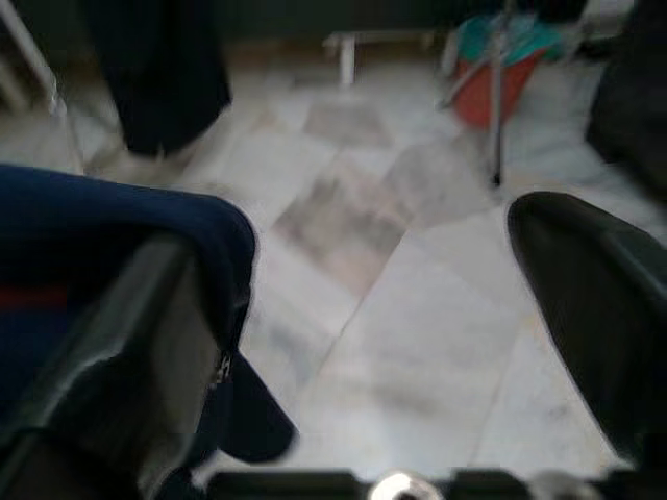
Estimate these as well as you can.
### please estimate depth for pixel <119, 95>
88.6 centimetres

### How far back from pixel <223, 306> is pixel <450, 342> along the optical axis?
77.4 centimetres

### Pixel <399, 345> — depth?
85.3 centimetres

### Which lies at a shorter distance from the camera: pixel <399, 213> or pixel <367, 396>?
pixel <367, 396>

### How far is pixel <497, 407> from me, looking through this camera?
77.8 centimetres

### Give an estimate of the distance between pixel <399, 345> and pixel <119, 95>.
78.4 centimetres

